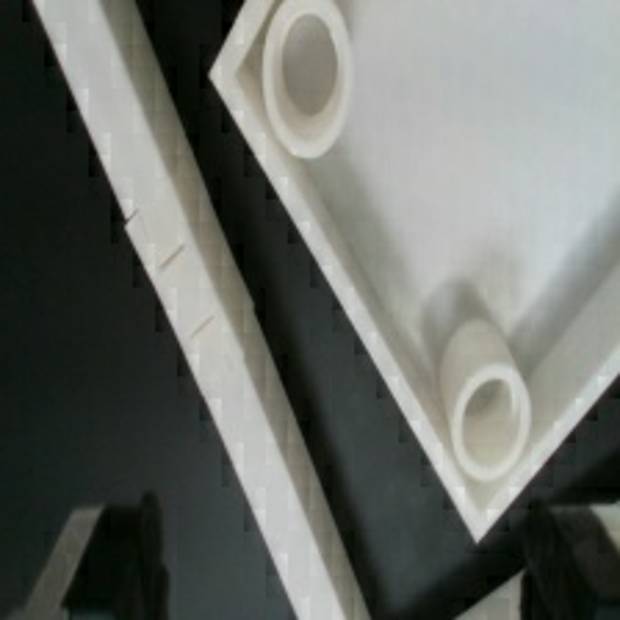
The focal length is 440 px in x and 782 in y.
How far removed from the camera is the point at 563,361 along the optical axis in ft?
0.664

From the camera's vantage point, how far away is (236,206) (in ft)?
0.645

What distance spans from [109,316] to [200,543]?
0.085m

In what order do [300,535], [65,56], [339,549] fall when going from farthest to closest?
1. [339,549]
2. [300,535]
3. [65,56]

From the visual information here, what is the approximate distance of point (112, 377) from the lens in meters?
0.217

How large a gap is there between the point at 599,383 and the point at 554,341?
0.081 ft

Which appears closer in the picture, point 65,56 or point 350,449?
point 65,56

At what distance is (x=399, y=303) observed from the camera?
0.675ft

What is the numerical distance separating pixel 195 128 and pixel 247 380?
0.065 m

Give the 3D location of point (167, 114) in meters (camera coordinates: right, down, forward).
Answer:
(-0.060, -0.044, 0.179)

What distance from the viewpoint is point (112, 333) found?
212mm

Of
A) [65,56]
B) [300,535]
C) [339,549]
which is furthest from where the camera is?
[339,549]

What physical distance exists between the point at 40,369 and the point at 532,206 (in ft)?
0.777

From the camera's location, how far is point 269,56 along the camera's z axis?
15.5 cm

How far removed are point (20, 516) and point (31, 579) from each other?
2.6 centimetres

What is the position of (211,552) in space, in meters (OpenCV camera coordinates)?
(-0.057, 0.077, 0.241)

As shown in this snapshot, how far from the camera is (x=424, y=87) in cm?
18.2

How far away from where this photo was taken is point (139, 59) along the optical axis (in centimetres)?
17.1

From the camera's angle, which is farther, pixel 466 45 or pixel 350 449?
pixel 350 449

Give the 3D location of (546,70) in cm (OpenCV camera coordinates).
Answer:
(9.5, -5.4, 18.0)

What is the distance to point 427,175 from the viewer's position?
0.191 m

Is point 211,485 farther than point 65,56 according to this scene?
Yes

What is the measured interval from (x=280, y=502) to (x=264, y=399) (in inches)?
1.14
